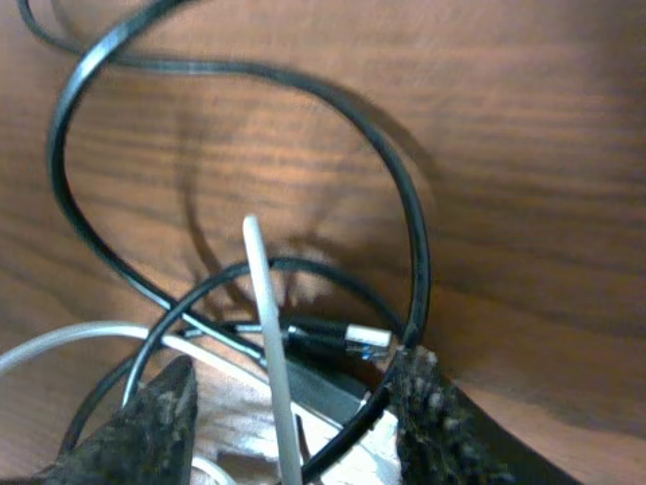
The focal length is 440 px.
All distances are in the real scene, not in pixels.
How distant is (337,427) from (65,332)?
0.115 meters

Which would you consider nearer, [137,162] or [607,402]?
[607,402]

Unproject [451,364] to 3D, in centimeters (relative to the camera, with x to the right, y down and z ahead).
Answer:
(3.7, 3.6, 13.2)

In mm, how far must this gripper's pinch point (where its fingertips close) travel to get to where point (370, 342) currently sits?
47

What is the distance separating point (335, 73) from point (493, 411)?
4.65 inches

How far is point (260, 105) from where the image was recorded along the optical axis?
0.158 meters

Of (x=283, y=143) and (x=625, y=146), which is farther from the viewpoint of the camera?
(x=283, y=143)

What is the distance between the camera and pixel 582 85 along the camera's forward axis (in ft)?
0.437

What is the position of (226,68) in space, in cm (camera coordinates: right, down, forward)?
(-3.7, -6.7, 16.4)

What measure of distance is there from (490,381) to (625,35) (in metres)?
0.106

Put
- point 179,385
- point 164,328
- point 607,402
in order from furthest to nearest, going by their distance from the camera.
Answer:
point 164,328
point 607,402
point 179,385

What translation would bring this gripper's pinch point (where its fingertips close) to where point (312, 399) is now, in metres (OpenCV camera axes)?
(0.005, 0.015, 0.044)

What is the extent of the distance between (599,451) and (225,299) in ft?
0.383

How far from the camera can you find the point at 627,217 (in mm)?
126

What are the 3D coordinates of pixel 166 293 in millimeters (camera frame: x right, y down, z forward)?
(-59, 19, 158)

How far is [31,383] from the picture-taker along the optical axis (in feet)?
0.554

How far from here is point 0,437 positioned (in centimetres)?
17.0

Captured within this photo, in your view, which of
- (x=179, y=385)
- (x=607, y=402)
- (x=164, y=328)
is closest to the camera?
(x=179, y=385)

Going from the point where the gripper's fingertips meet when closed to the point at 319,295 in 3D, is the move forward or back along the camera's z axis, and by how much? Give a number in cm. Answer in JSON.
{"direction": "forward", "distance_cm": 5.0}

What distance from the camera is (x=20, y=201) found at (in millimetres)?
182

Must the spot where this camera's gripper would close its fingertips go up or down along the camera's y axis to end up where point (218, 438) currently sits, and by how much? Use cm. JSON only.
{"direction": "down", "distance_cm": 3.3}

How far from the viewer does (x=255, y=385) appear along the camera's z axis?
5.73 inches

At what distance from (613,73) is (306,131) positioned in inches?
3.61

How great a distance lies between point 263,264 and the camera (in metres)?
0.144

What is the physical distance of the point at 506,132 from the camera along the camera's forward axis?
0.448 ft

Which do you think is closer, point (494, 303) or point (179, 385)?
point (179, 385)
